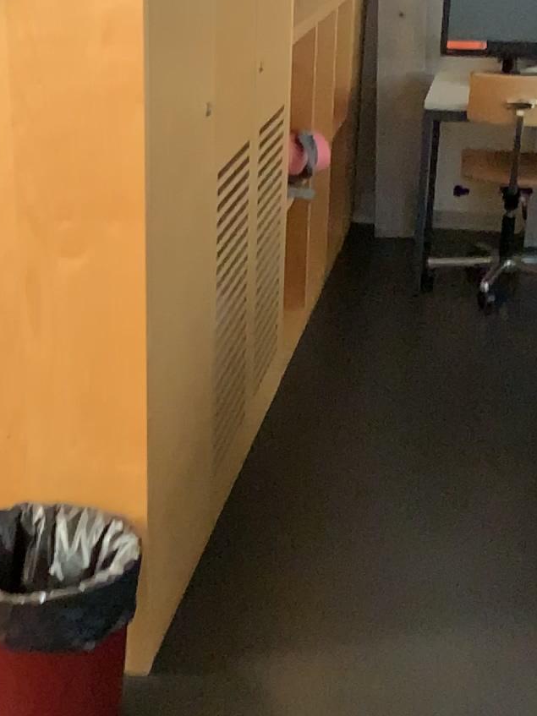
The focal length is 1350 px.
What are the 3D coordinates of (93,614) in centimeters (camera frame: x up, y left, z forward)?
(-43, 30, 228)

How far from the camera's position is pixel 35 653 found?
88.1 inches

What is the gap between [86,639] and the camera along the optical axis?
2.27 m

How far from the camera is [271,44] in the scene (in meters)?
3.62

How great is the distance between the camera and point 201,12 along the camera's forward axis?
2634mm

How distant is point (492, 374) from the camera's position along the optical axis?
14.8 ft

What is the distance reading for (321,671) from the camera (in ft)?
9.07

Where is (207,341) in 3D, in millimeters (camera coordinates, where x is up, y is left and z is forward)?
(36, 135, 3001)

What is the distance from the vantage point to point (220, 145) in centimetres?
289

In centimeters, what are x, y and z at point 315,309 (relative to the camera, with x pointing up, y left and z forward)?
(17, -17, 492)

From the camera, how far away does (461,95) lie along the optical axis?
16.0ft

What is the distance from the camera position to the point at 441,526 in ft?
11.2
